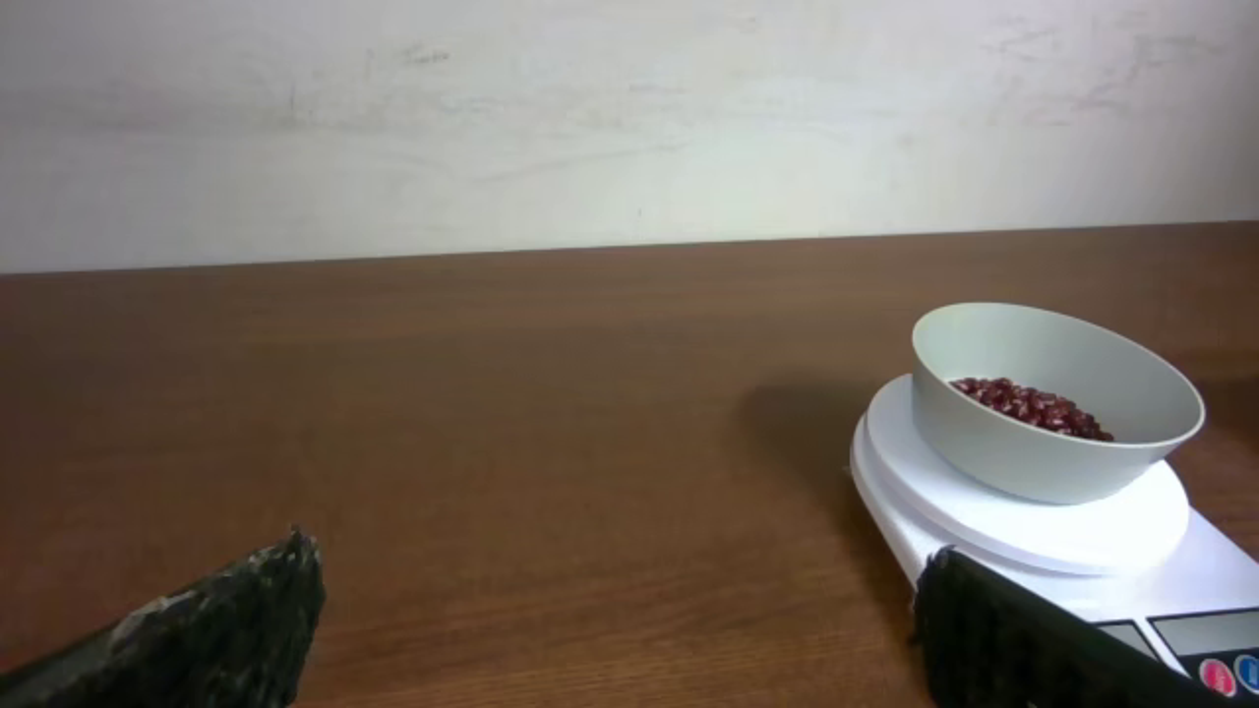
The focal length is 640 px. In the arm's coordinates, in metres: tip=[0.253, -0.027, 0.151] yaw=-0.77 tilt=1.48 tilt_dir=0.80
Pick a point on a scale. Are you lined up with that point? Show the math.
Scale: pixel (1122, 557)
Going straight down, the gripper lands: below the picture
Gap right in the picture ≈ 0.209 m
Gap up in the picture ≈ 0.121 m
Picture right, in the arm's axes = (cos(yaw), sin(yaw)) = (cos(-0.77), sin(-0.77)) = (0.718, -0.696)
Picture up, in the arm's axes = (-sin(yaw), cos(yaw)) = (0.696, 0.718)
Move = gap right × picture right + gap up × picture up = 0.209 × (0.718, -0.696) + 0.121 × (0.696, 0.718) = (0.234, -0.059) m
New position = tip + move = (0.253, -0.027) + (0.234, -0.059) = (0.487, -0.086) m
Distance to move = √(0.234² + (-0.059)²) = 0.241 m
Lined up (within 0.02 m)? 0.241 ≥ 0.02, so no
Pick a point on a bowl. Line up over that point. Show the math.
Bowl: pixel (986, 341)
Going straight down, the gripper lands: below the picture
Gap right in the picture ≈ 0.197 m
Gap up in the picture ≈ 0.242 m
Picture right, in the arm's axes = (cos(yaw), sin(yaw)) = (cos(-0.77), sin(-0.77)) = (0.718, -0.696)
Picture up, in the arm's axes = (-sin(yaw), cos(yaw)) = (0.696, 0.718)
Move = gap right × picture right + gap up × picture up = 0.197 × (0.718, -0.696) + 0.242 × (0.696, 0.718) = (0.310, 0.037) m
New position = tip + move = (0.253, -0.027) + (0.310, 0.037) = (0.563, 0.010) m
Distance to move = √(0.310² + 0.037²) = 0.312 m
Lined up before the move (within 0.02 m)? 0.312 ≥ 0.02, so no
